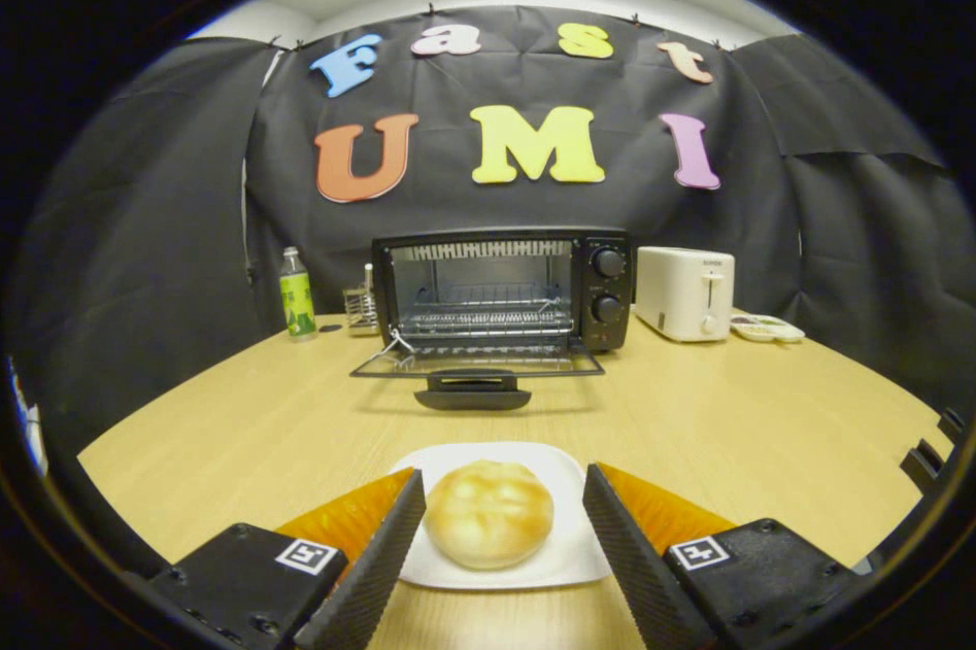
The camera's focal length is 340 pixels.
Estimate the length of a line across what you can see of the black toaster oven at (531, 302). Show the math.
Real size ~ 33.2 cm
Opposite edges: (375, 302), (630, 302)
Size in the image = 630 - 375 = 255 px
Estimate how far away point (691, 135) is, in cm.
66.4
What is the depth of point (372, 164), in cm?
72.3
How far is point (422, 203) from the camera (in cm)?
75.5
